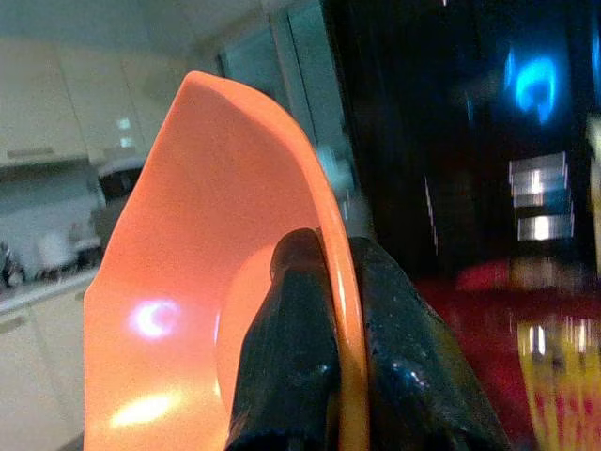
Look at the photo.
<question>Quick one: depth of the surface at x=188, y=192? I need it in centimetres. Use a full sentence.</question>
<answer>The depth of the surface at x=188, y=192 is 15.6 centimetres.</answer>
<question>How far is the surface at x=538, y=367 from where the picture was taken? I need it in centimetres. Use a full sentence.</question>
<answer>The surface at x=538, y=367 has a depth from the camera of 21.4 centimetres.</answer>
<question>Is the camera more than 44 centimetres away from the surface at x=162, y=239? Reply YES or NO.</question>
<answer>NO.</answer>
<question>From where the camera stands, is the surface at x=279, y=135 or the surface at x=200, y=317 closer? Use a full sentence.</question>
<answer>The nearer to the camera, of the surface at x=279, y=135 and the surface at x=200, y=317, is the surface at x=279, y=135.</answer>
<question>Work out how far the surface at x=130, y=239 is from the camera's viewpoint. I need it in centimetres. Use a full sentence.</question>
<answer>The camera is separated from the surface at x=130, y=239 by 18.5 centimetres.</answer>
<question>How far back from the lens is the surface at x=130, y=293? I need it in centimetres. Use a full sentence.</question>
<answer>From the viewpoint of this photo, the surface at x=130, y=293 is 19.7 centimetres away.</answer>
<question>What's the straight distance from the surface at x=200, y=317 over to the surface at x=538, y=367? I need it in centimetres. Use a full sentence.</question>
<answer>The distance from the surface at x=200, y=317 to the surface at x=538, y=367 is 18.9 centimetres.</answer>
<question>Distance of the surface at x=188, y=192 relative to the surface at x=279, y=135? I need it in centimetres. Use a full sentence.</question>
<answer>The direct distance between the surface at x=279, y=135 and the surface at x=188, y=192 works out to 8.3 centimetres.</answer>
